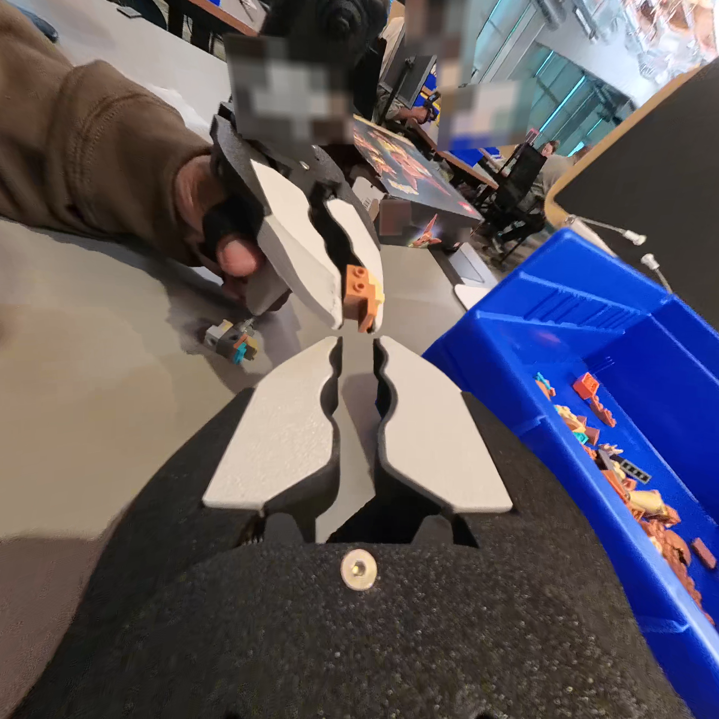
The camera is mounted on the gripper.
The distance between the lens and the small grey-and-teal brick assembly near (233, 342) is 0.211 m.
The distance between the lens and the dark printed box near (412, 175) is 0.490 m.
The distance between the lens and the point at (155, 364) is 0.192 m.
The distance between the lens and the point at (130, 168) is 0.190 m.
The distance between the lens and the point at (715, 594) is 0.202 m.
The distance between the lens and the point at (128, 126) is 0.185 m.
